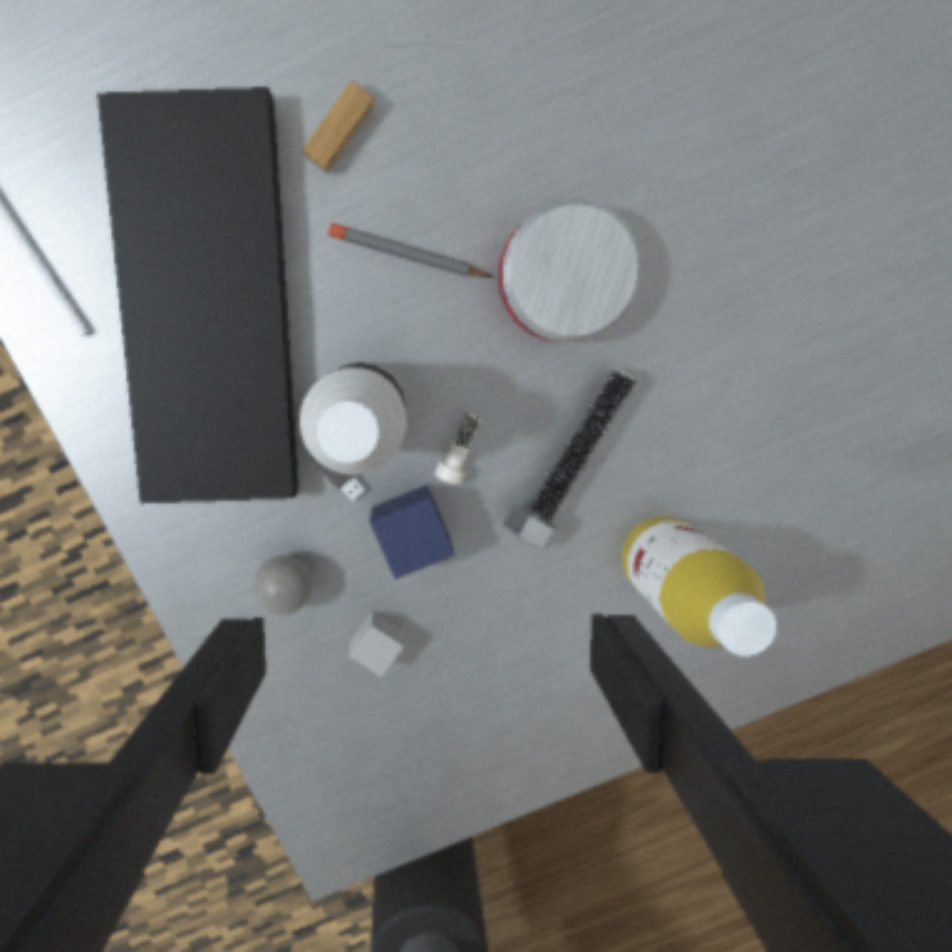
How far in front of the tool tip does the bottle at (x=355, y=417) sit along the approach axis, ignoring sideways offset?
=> Approx. 22.6cm
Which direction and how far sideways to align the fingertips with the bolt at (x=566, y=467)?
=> Right by 9.3cm
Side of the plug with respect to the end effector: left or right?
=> Left
